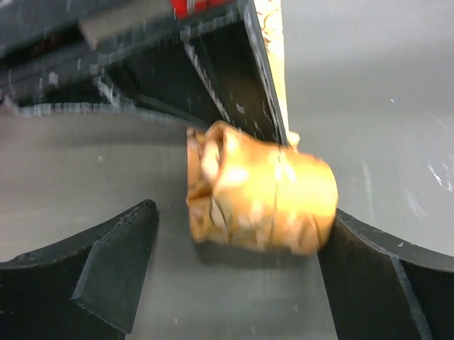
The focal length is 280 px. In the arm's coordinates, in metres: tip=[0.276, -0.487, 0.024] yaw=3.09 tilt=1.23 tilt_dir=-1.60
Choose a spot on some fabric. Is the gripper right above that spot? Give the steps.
Fabric: pixel (260, 196)
Where the gripper would land: (232, 206)
Error right in the image: about 0.013 m
Error up in the image: about -0.006 m, after correcting for the viewing angle (in raw pixels, the point is above the landing spot)
Image right, in the arm's axes = (cos(yaw), sin(yaw)) = (cos(3.09), sin(3.09)) = (-0.999, 0.052)
Image up, in the arm's axes = (-sin(yaw), cos(yaw)) = (-0.052, -0.999)
Move = error right * image right + error up * image up = 0.013 * (-0.999, 0.052) + (-0.006) * (-0.052, -0.999) = (-0.013, 0.007) m
Goal = tip + move = (0.276, -0.487) + (-0.013, 0.007) = (0.263, -0.480) m
Distance to move = sqrt((-0.013)^2 + 0.007^2) = 0.015 m
Lined up (within 0.02 m)? 0.015 < 0.02, so yes
